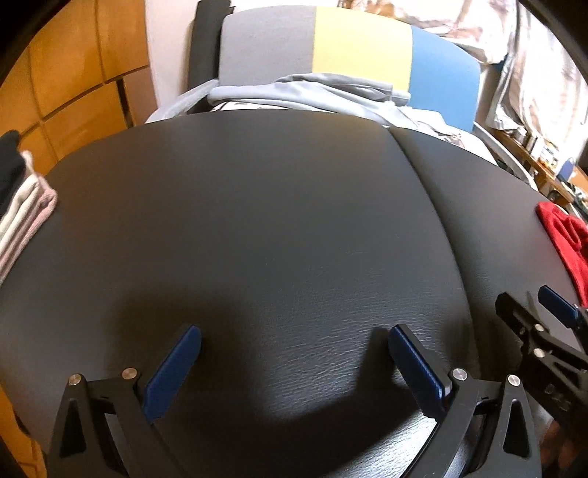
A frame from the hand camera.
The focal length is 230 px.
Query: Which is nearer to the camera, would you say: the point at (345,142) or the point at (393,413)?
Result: point at (393,413)
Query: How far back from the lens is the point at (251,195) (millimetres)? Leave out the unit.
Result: 217
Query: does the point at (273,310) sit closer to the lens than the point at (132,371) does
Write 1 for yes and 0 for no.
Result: 0
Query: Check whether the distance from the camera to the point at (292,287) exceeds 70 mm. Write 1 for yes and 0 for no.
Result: 1
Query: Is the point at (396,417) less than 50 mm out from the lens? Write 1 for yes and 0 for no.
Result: 0
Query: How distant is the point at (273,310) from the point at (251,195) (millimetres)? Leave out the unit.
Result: 122
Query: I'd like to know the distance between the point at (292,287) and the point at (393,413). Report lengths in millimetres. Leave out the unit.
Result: 112
